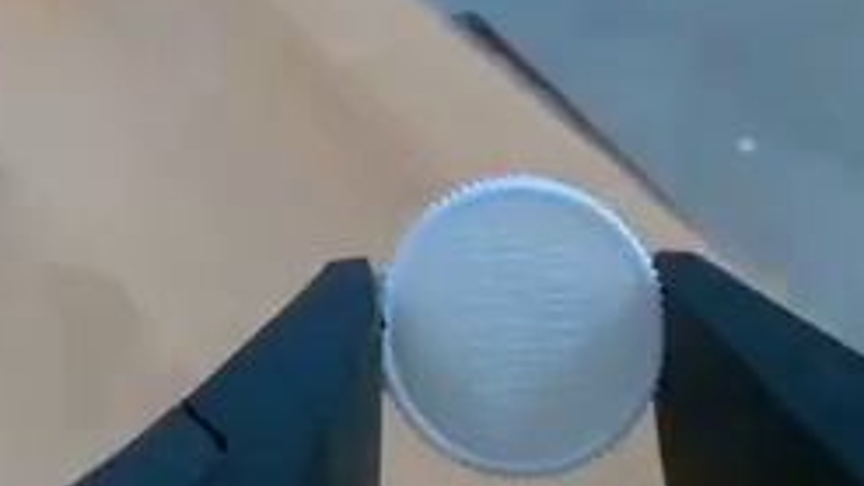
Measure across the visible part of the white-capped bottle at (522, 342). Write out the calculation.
Actual size ≈ 2.6 cm
Opposite edges: (522, 176), (522, 477)
Size in pixels = 477 - 176 = 301 px
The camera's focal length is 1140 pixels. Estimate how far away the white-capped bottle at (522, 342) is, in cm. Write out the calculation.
Depth = focal length × actual size / size in pixels = 1140 × 2.6 / 301 = 9.8 cm
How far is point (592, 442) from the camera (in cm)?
9.8
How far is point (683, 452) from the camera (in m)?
0.092
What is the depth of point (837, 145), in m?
1.430
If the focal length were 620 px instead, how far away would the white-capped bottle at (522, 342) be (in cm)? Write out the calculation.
Depth = focal length × actual size / size in pixels = 620 × 2.6 / 301 = 5.4 cm
